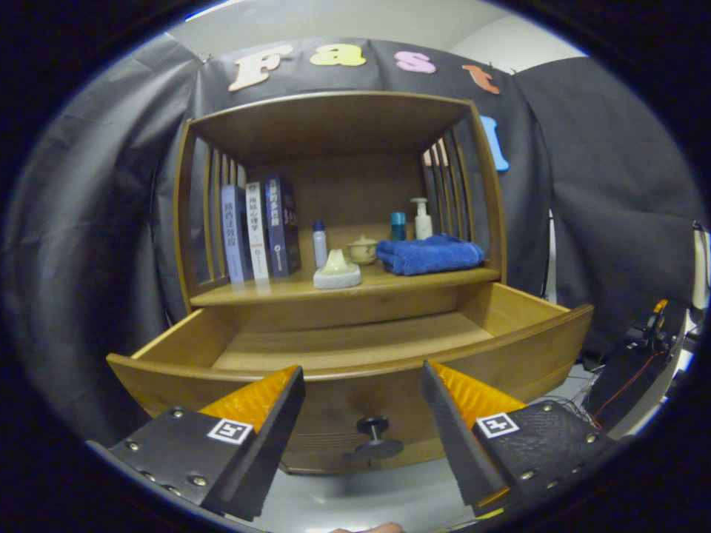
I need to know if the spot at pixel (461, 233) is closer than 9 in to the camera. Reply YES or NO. NO
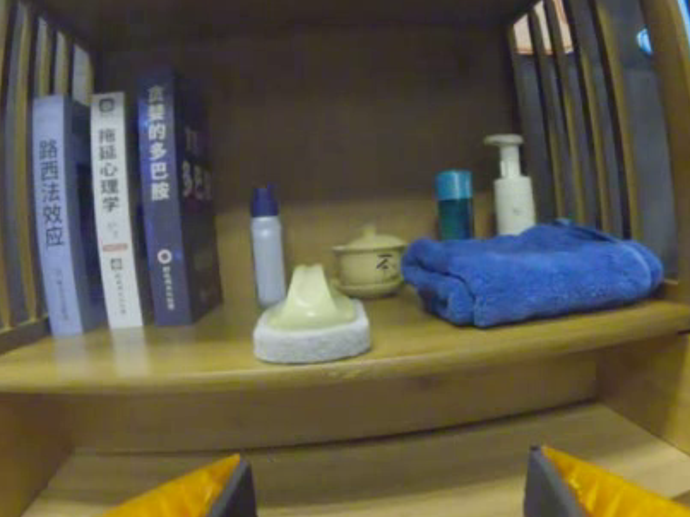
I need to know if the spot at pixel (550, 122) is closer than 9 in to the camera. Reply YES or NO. NO
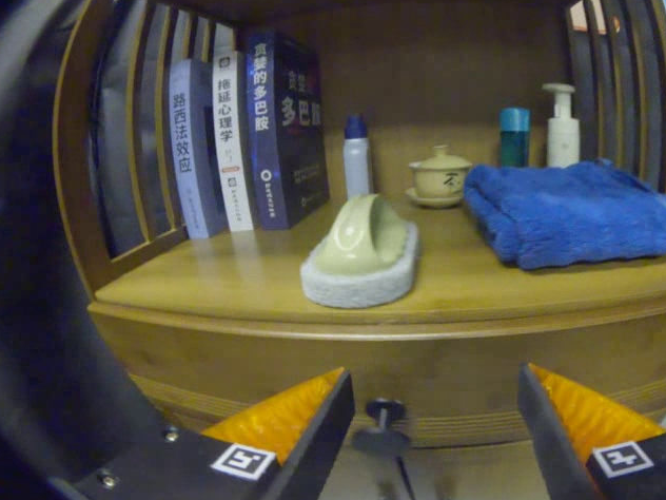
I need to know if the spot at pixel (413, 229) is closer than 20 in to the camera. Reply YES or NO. YES
